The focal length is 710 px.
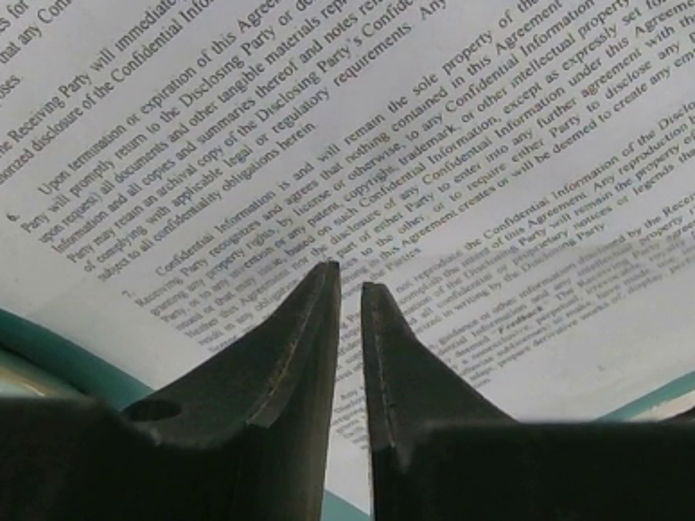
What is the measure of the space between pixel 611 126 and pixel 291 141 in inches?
3.01

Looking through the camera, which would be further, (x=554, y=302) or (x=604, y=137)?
(x=554, y=302)

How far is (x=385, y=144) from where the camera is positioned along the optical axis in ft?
0.540

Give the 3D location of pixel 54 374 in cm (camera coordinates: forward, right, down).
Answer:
(21.1, -8.5, 3.3)

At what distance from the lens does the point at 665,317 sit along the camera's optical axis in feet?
0.688

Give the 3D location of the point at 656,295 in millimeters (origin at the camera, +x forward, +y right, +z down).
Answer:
(203, 90, 10)

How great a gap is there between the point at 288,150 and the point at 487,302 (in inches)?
2.98

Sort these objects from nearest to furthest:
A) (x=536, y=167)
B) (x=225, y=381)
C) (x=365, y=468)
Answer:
1. (x=225, y=381)
2. (x=536, y=167)
3. (x=365, y=468)

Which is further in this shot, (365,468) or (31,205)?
(365,468)

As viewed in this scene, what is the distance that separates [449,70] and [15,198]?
10.9cm

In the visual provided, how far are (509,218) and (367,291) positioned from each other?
0.062m

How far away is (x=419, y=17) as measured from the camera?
145mm

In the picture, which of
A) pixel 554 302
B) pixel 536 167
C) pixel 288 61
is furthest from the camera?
pixel 554 302

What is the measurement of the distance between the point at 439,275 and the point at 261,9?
0.087 metres

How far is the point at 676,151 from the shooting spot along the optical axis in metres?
0.170

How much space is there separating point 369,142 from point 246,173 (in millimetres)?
30

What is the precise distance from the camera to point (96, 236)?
0.594ft

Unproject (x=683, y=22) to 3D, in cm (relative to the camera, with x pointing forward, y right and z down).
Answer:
(14.8, 7.4, -5.2)

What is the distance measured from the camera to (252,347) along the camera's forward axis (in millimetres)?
106

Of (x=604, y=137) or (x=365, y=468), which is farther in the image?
(x=365, y=468)

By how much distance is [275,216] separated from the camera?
178 millimetres

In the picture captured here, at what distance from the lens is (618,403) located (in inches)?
9.34

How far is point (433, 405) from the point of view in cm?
8.4
